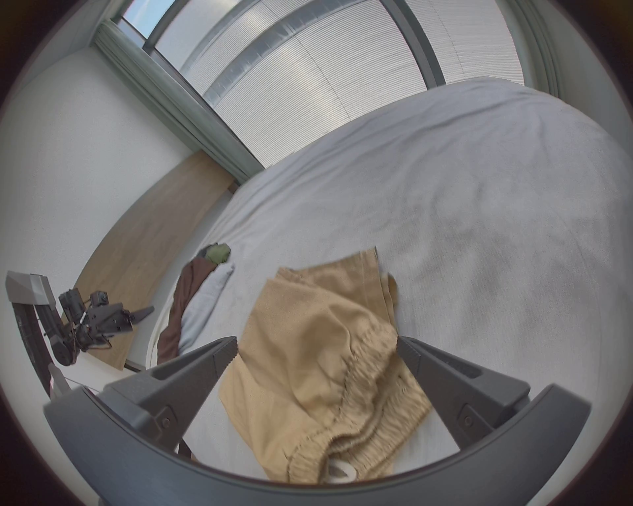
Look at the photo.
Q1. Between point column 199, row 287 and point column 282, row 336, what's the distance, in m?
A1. about 0.407 meters

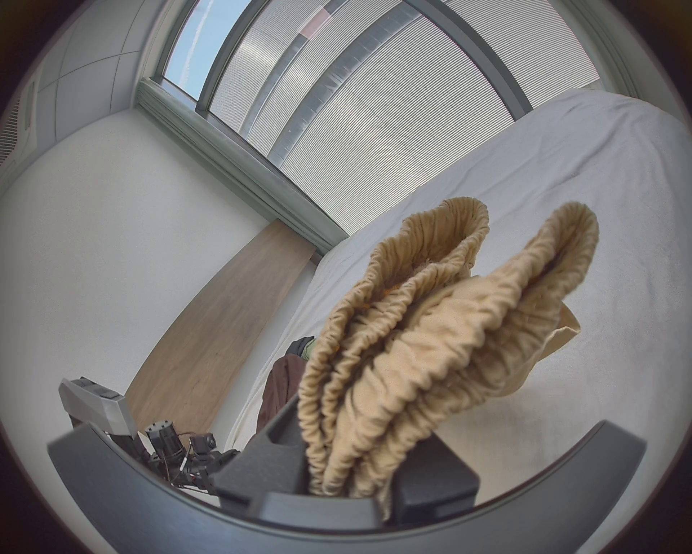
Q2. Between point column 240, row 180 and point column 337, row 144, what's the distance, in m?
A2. about 0.725 meters

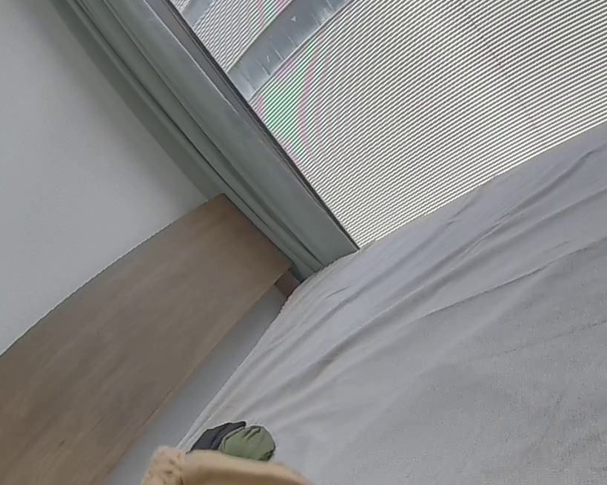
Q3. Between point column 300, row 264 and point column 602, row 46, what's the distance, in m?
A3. about 1.262 meters

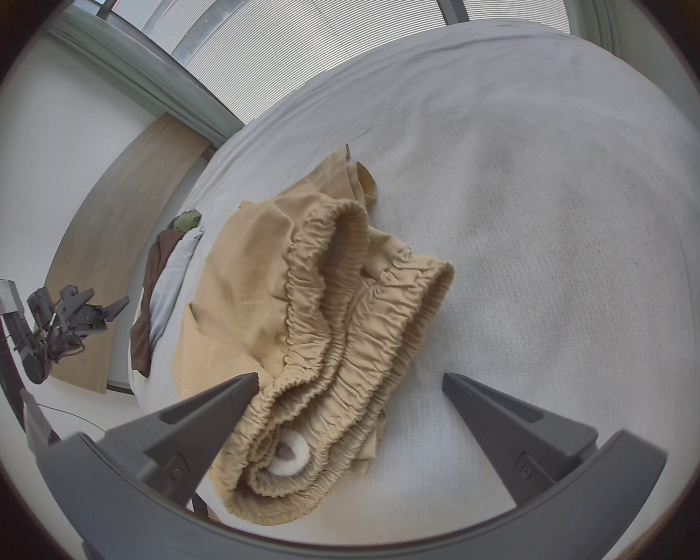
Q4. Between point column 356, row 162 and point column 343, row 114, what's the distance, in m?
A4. about 0.203 meters

